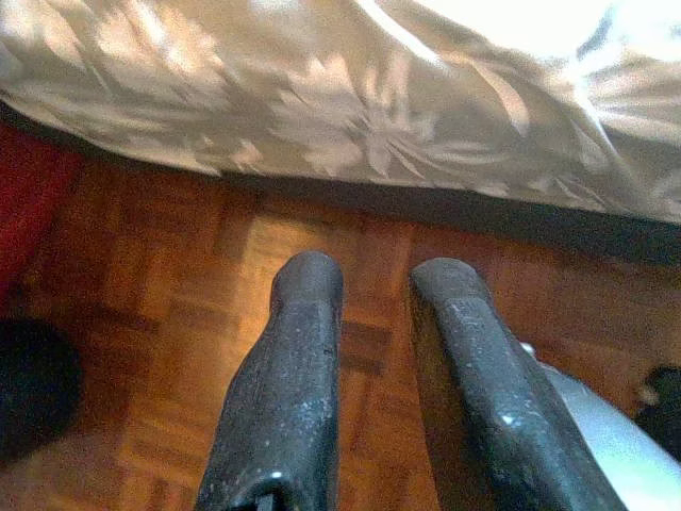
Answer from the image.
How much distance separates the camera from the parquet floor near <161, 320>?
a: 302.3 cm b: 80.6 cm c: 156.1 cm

b: 80.6 cm

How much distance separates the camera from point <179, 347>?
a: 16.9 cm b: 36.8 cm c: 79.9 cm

c: 79.9 cm

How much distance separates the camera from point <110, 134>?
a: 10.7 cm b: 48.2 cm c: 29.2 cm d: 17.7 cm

b: 48.2 cm

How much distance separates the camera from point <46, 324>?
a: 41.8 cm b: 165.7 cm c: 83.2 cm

c: 83.2 cm

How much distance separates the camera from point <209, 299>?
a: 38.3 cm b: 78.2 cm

b: 78.2 cm

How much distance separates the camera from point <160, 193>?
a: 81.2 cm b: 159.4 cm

a: 81.2 cm

